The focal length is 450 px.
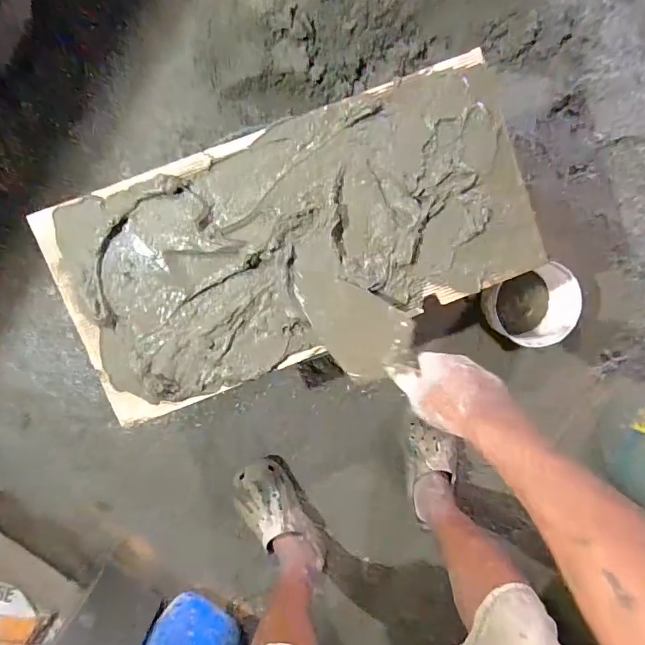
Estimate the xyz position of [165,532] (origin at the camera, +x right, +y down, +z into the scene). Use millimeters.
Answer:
(-356, 477, 1012)

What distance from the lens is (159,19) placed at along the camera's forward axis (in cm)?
81.2

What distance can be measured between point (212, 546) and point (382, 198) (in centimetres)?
87.9

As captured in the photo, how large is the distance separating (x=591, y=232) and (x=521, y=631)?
0.771 m

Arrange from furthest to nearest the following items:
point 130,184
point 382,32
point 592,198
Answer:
point 592,198
point 382,32
point 130,184

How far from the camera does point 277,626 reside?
74.2 cm

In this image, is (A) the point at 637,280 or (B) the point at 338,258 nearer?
(B) the point at 338,258

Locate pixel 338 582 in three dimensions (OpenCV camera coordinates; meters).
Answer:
(0.036, 0.582, 0.995)

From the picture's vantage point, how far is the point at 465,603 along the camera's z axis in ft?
2.499

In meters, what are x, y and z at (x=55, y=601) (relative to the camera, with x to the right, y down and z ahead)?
(-0.597, 0.624, 0.997)

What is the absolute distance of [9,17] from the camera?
0.720m

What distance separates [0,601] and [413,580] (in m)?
0.895

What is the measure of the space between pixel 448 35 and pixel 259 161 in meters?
0.580

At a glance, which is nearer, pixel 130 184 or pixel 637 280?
pixel 130 184

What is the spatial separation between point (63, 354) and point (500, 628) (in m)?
0.916

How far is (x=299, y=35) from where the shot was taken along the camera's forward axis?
0.805 metres

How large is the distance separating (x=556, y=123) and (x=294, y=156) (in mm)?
669

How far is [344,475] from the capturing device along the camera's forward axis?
1006mm

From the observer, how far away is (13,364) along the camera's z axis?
915mm

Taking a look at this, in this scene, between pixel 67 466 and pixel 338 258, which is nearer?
pixel 338 258

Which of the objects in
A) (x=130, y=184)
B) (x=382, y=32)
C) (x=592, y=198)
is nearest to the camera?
(x=130, y=184)

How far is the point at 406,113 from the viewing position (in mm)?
563

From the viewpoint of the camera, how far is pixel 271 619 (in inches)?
29.49
